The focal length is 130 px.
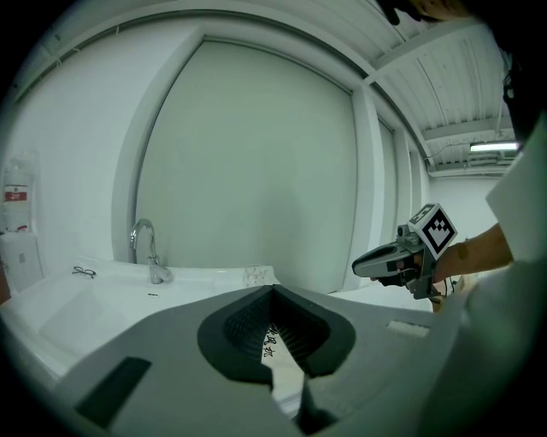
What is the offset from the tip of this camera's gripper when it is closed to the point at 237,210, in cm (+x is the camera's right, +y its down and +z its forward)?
(-20.6, -10.6, 58.5)

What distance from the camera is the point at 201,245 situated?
25.01 inches

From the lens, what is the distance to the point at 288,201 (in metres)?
0.805

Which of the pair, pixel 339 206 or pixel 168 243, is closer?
pixel 168 243

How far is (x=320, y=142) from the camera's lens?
2.856 ft

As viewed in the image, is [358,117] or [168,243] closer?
[168,243]

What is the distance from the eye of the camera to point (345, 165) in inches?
38.74

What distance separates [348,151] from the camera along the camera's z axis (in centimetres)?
99.3

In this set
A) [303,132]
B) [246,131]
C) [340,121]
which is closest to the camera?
[246,131]

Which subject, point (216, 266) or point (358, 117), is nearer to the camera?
point (216, 266)

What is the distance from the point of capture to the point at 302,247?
0.873m

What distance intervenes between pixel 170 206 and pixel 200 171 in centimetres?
24.2

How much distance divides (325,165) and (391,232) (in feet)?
4.845

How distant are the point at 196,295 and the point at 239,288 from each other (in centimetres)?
17.7

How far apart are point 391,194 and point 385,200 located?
0.221 m

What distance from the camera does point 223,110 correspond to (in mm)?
613

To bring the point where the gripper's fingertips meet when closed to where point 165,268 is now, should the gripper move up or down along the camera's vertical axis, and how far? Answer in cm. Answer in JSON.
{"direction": "down", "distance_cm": 13.5}

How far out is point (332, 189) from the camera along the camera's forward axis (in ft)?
3.086

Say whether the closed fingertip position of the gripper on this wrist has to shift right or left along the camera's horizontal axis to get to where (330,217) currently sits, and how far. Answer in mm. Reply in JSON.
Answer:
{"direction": "right", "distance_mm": 432}

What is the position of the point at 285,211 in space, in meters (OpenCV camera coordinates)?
(0.079, -0.054, 0.805)

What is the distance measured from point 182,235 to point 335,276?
1194mm

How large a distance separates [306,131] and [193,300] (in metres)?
1.172

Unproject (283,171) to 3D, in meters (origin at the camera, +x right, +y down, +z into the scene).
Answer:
(0.063, -0.307, 0.779)

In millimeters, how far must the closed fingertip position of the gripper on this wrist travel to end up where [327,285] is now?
1137

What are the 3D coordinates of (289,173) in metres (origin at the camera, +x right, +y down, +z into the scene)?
(0.103, -0.296, 0.795)

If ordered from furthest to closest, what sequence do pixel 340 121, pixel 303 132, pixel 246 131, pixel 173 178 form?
pixel 340 121 > pixel 303 132 > pixel 246 131 > pixel 173 178

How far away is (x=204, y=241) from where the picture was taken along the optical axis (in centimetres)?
64.1
